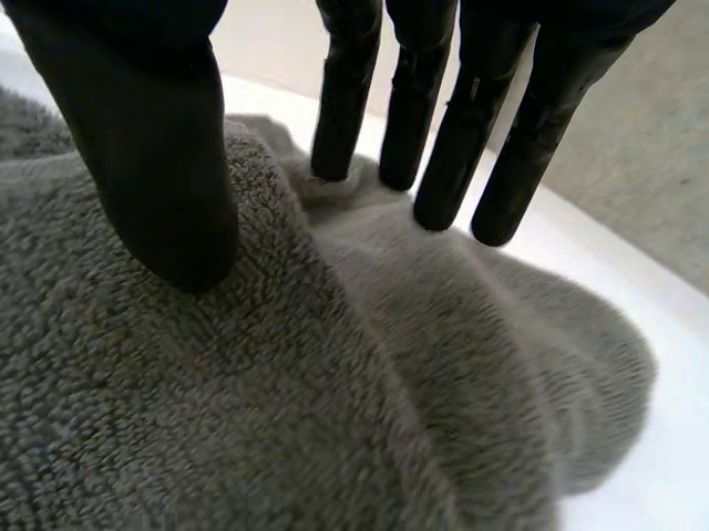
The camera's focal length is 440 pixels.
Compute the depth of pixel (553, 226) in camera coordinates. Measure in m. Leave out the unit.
0.582
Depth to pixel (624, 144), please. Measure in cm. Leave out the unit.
62.3
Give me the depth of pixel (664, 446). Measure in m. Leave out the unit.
0.282
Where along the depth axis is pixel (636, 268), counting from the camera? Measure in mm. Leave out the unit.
539
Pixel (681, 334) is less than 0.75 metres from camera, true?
yes
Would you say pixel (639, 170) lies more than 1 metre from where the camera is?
no
